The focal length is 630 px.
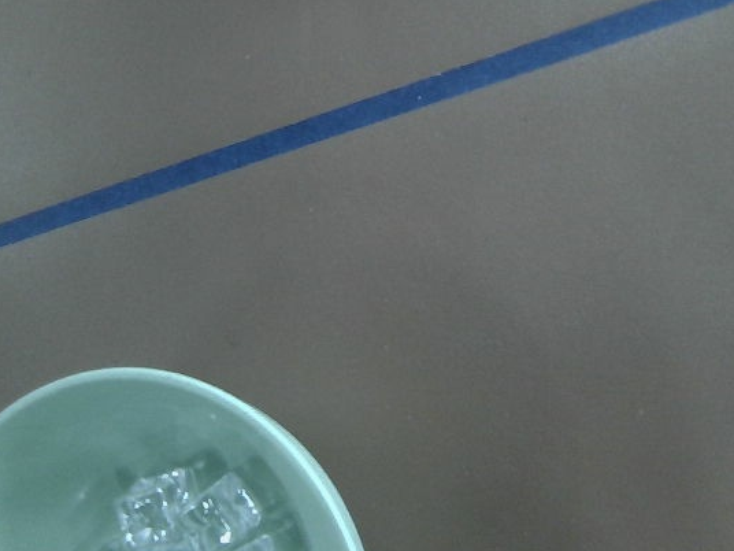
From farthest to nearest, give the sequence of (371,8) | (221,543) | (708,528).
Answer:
(371,8) → (221,543) → (708,528)

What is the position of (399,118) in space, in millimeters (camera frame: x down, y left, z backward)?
(-55, -11, -222)

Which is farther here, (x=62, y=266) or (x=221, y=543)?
(x=62, y=266)

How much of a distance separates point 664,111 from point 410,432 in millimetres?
130

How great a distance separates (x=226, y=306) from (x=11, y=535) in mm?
98

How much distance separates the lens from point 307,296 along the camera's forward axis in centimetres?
21.9

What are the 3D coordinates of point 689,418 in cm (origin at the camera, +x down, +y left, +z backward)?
(4.2, -9.4, -18.9)

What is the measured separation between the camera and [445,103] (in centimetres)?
21.9

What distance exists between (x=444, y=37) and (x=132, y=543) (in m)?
0.20

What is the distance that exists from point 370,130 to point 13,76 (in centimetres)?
16.0

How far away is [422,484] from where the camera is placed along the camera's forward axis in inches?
7.94

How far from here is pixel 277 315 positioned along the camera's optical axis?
221 millimetres

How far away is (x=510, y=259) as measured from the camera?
0.678 ft

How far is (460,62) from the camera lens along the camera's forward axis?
0.22m

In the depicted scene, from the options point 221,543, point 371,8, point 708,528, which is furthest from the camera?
point 371,8

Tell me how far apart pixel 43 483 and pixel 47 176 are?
12.2 cm

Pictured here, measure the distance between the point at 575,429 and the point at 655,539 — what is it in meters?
0.04

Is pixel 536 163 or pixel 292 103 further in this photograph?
pixel 292 103

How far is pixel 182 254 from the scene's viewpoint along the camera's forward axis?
232 millimetres

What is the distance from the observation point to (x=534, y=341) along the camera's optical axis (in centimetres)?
20.1

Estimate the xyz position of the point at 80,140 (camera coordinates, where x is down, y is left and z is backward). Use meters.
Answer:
(-0.054, 0.115, -0.250)

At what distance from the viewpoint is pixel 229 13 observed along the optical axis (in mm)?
244
